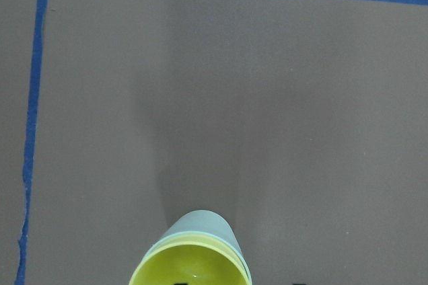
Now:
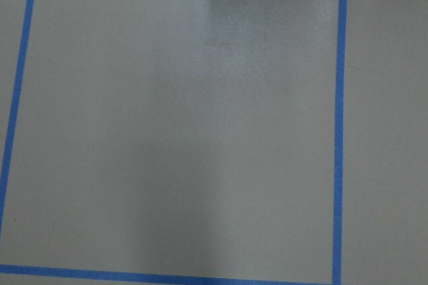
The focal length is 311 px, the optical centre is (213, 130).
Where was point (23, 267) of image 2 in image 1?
out of view
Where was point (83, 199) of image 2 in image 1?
out of view
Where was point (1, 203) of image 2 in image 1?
out of view
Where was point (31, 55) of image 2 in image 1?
out of view
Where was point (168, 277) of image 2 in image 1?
out of view
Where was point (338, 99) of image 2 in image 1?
out of view
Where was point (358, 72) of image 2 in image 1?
out of view
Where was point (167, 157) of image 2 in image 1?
out of view
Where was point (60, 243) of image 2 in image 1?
out of view
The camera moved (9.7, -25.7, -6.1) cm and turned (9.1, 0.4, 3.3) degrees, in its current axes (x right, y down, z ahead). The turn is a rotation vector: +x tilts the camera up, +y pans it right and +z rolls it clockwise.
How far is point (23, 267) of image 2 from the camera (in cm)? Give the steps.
Match in image 1: out of view, so can't triangulate
Depth by eye ≈ 36.3 cm
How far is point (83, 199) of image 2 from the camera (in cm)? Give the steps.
Match in image 1: out of view, so can't triangulate
Depth by eye ≈ 37.0 cm
